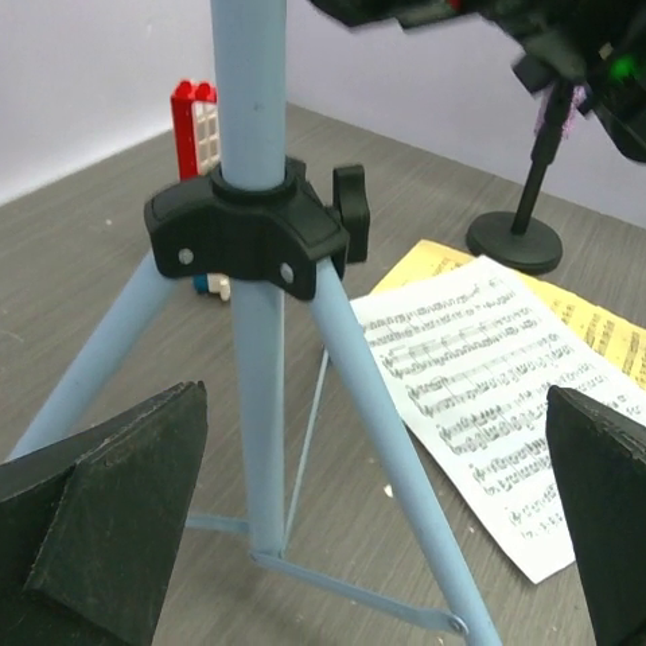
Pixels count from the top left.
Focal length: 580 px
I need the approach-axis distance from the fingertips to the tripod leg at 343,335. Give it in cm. The axial distance from the jaws to the tripod leg at 343,335 is 3.5 cm.
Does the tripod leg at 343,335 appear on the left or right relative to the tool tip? Measured against the claw, the tripod leg at 343,335 lies left.
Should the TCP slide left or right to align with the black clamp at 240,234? For alignment with the black clamp at 240,234, the direction of travel is left.
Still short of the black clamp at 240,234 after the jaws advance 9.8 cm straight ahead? no
